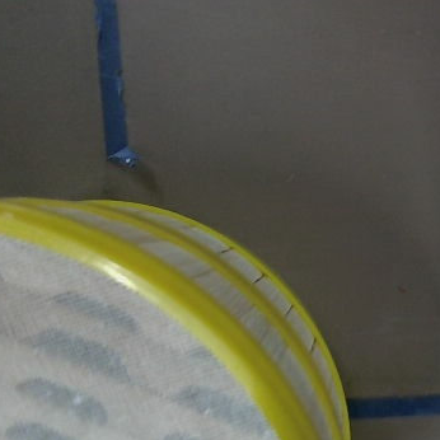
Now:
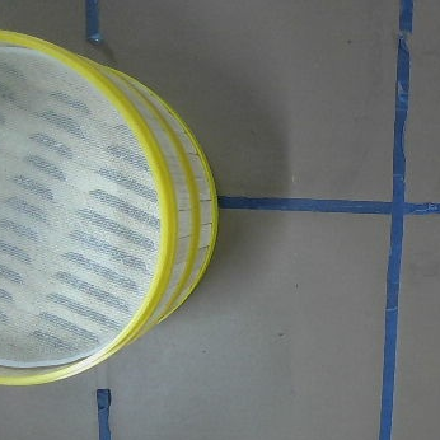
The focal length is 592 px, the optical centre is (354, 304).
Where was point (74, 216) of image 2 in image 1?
out of view
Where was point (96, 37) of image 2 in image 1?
[124, 155]
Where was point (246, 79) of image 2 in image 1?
[386, 202]
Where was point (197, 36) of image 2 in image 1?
[298, 136]
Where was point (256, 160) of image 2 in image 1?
[410, 335]
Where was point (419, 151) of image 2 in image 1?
out of view
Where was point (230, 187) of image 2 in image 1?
[368, 383]
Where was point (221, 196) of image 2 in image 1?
[354, 399]
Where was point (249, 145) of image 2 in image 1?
[397, 311]
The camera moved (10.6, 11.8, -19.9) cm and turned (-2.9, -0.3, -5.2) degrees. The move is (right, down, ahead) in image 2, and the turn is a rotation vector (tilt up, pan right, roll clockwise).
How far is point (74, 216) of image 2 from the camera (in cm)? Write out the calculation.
Same point in image 1: out of view, so can't triangulate
Depth ≈ 40.0 cm
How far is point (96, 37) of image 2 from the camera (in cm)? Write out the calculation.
Same point in image 1: (124, 155)
Lens distortion: small
With the camera's turn undone = (124, 155) rotated by (2.9, 0.3, 5.2) degrees = (140, 103)
Shift in y = 103 − 37 = 66 px
Pixels from centre = 103 − 304 = -201 px
Depth = (focal length × move down − pixels from centre × move ahead) ÷ shift = (592 × 11.8 − (-201) × (-19.9)) ÷ 66 = (6985.6 − 3999.9) ÷ 66 = 2985.7 ÷ 66 = 45.2 cm
